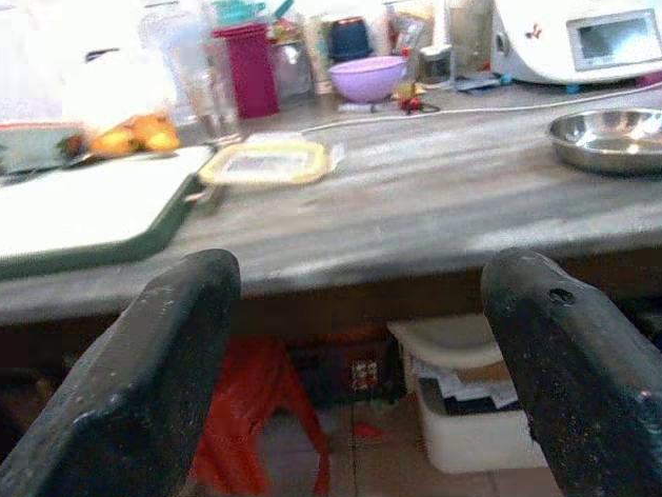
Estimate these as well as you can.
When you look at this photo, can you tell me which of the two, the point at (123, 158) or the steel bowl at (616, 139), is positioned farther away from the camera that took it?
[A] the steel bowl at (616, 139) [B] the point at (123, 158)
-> B
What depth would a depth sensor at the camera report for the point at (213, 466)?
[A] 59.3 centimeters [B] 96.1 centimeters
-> A
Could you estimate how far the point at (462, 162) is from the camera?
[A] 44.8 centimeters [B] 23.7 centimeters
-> A
